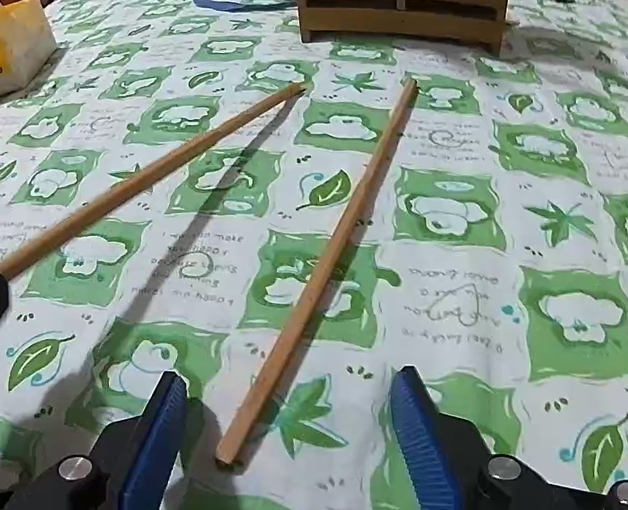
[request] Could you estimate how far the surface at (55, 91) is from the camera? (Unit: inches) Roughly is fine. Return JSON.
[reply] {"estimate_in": 11}
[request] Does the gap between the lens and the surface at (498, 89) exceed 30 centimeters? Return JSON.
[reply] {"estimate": false}
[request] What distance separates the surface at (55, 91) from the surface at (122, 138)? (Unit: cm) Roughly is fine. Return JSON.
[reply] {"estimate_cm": 12}
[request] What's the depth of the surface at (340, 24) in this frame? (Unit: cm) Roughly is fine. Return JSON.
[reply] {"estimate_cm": 28}
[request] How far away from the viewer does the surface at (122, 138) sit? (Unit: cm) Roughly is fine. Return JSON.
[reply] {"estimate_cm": 22}
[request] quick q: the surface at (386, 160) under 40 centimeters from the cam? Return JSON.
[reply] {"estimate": true}
